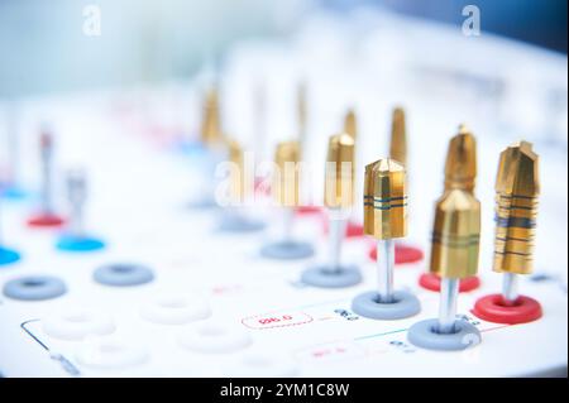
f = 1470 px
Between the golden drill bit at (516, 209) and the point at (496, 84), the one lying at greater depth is the point at (496, 84).
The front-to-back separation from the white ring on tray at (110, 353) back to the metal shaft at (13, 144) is 3.3 inches.
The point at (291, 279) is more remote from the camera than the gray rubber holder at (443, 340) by 1.0 inches.
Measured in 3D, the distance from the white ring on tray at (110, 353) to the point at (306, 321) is 1.0 inches.
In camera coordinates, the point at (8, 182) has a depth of 9.5 inches.
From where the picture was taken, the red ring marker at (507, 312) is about 6.9 inches away.
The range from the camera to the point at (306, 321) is 6.9 inches.
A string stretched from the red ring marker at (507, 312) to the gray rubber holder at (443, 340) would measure 0.5 inches.
